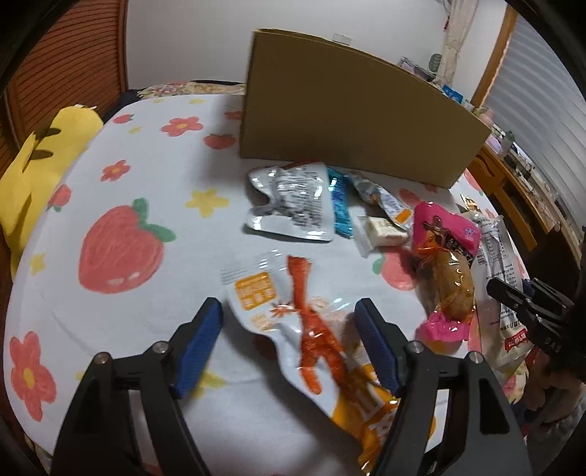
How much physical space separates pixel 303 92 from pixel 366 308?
0.163m

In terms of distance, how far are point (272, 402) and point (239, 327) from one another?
4.6cm

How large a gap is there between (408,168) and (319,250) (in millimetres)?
173

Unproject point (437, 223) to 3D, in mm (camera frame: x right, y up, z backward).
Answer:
(117, 16, -154)

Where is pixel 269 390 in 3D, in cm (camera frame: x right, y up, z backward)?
(-1.2, -7.8, -10.0)

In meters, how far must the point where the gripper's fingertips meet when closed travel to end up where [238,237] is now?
0.057

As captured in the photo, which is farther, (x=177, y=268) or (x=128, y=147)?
(x=128, y=147)

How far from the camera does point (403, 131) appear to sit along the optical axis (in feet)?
0.620

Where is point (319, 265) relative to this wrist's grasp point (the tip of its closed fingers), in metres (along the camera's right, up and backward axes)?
(0.019, 0.020, -0.021)

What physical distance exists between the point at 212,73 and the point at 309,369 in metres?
2.149

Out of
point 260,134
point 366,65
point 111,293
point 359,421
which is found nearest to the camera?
point 359,421

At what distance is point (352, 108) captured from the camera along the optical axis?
167 millimetres

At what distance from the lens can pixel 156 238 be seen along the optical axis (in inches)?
5.37

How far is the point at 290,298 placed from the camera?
0.381 ft

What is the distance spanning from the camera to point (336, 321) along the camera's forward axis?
4.80 inches

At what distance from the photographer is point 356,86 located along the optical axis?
0.148 metres

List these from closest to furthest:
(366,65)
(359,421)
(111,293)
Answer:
(359,421) < (111,293) < (366,65)

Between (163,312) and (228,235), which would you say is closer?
(163,312)

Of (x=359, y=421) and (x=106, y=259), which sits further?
(x=106, y=259)

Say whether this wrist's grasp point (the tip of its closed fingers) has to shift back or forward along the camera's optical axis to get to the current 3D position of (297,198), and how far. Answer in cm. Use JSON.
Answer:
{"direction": "forward", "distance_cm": 3.0}

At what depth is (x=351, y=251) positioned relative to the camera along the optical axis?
16.6cm

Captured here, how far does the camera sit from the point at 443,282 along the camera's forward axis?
139 millimetres

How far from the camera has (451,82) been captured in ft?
4.091

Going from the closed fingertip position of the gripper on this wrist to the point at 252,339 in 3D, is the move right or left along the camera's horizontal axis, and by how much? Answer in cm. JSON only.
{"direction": "left", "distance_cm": 2.1}

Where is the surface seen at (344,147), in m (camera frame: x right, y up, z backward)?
(0.053, 0.096, -0.206)

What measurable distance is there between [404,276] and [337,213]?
0.075m

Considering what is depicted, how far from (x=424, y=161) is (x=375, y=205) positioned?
107mm
